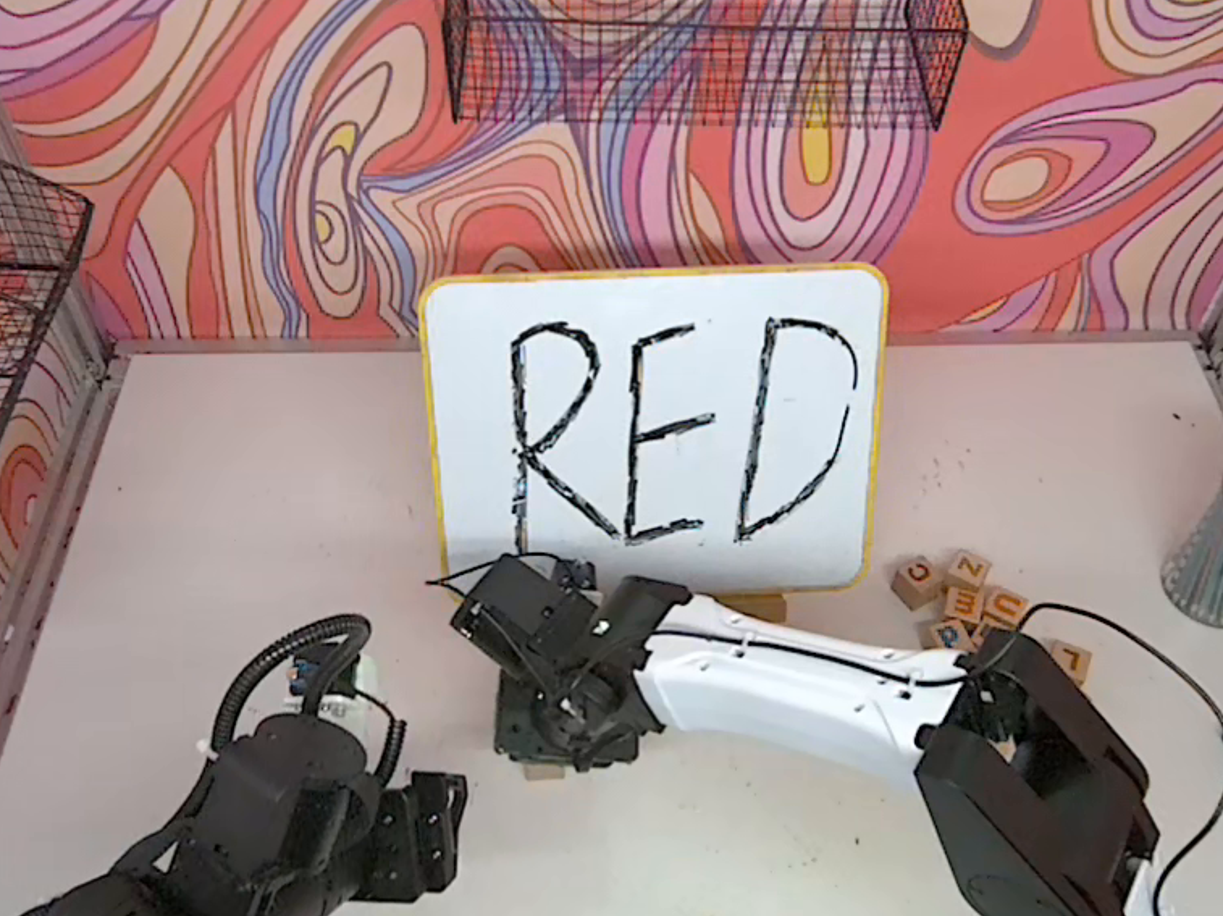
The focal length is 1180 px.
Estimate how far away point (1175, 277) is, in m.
1.215
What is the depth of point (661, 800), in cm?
91.7
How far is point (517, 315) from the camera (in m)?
0.866
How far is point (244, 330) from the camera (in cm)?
124.8
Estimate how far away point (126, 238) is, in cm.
116.1
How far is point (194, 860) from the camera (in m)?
0.557
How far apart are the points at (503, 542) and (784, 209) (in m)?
0.451
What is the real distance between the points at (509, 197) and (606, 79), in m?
0.153
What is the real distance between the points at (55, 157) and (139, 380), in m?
0.239
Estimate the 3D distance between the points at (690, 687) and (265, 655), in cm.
22.2
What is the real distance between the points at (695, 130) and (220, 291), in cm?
51.1
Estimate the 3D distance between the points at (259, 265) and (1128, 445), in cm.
87.3
